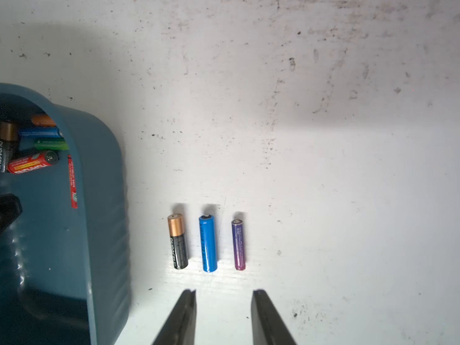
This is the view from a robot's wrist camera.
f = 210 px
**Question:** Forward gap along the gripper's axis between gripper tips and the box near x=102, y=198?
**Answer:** Approx. 7.2 cm

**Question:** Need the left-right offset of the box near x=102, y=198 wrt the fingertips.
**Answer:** 8.9 cm to the left

